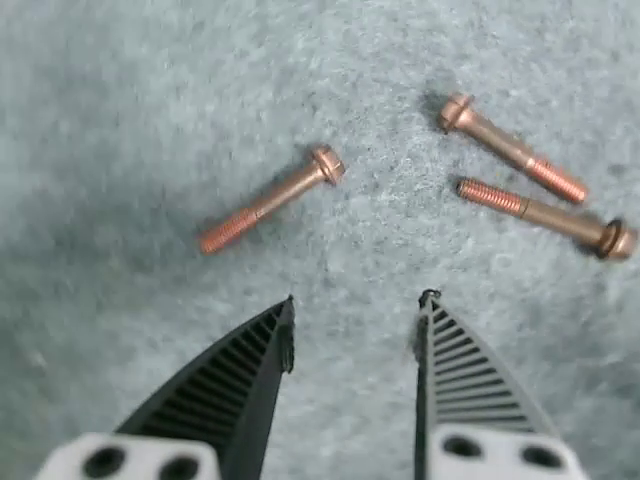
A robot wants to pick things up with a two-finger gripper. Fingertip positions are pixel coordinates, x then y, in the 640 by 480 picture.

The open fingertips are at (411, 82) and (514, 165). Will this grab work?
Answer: No

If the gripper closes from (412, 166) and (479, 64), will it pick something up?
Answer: Yes

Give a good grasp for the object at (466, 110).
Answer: [[429, 178], [492, 69]]

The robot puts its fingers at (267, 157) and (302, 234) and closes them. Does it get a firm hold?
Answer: Yes

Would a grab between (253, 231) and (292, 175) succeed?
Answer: No

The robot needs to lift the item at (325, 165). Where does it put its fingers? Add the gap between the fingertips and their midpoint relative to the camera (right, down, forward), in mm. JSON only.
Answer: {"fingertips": [[250, 175], [288, 232]], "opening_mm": 34, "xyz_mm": [-23, -16, 211]}

